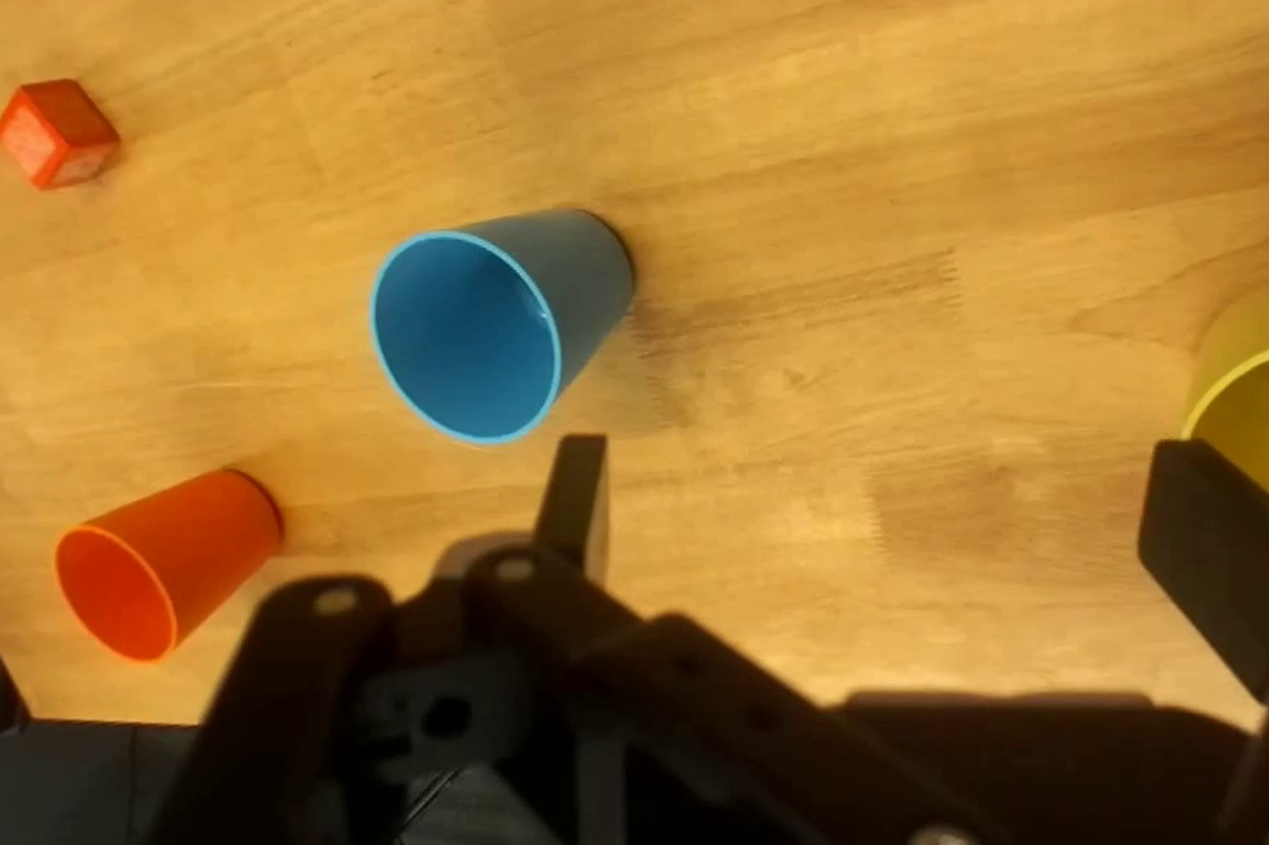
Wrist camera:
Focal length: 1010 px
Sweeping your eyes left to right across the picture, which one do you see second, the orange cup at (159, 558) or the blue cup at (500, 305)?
The blue cup.

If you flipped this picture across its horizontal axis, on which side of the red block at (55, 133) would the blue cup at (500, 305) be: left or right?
Right.

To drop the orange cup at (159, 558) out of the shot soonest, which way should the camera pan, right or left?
Right.

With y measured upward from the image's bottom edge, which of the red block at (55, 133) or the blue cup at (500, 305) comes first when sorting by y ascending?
The blue cup.

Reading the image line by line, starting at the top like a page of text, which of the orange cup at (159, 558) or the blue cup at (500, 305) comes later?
The orange cup.

